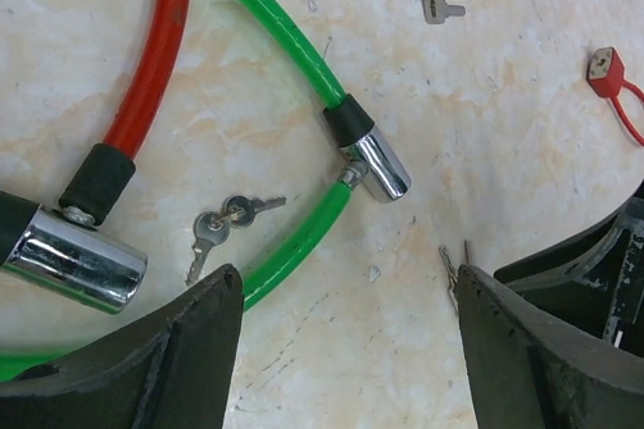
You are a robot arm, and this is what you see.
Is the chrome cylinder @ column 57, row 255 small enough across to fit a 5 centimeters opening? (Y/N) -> Y
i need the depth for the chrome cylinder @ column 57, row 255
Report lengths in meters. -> 0.158 meters
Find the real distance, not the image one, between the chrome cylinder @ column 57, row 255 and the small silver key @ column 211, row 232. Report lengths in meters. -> 0.065 meters
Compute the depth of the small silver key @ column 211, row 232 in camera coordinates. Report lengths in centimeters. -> 21.3 centimeters
